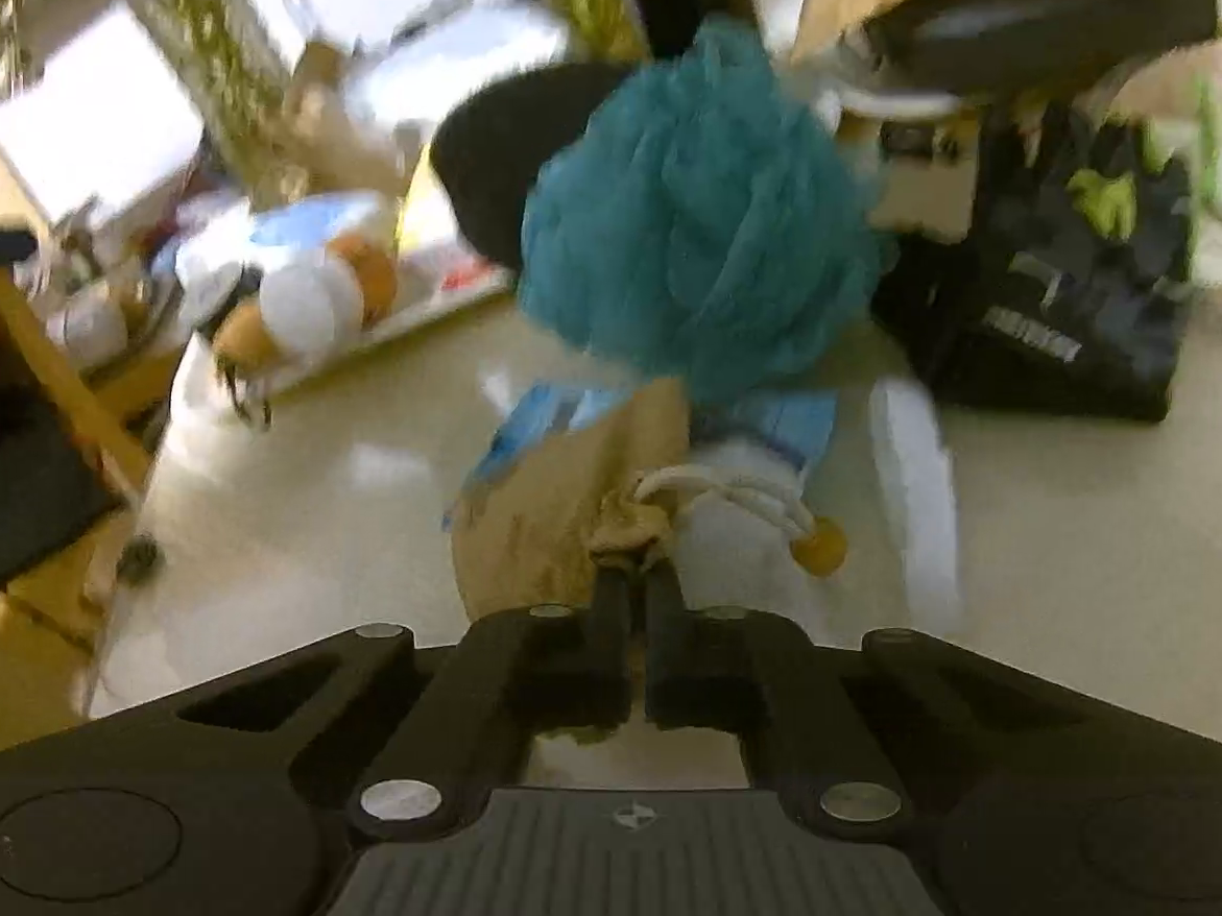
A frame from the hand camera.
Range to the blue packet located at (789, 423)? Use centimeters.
It's 25.8cm away.
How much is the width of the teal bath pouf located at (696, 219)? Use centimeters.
roughly 11.0cm
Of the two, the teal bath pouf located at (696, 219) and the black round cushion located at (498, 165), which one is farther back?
The black round cushion.
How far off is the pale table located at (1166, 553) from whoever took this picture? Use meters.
The pale table located at (1166, 553) sits about 0.185m away.
